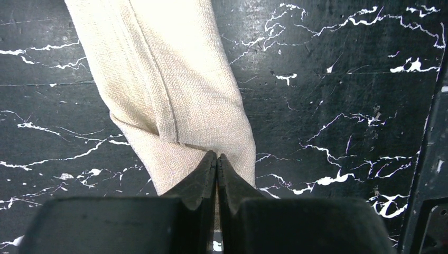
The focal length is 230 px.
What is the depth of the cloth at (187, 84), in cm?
13.8
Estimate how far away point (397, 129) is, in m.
0.198
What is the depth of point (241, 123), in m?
0.140
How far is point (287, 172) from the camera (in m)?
0.197
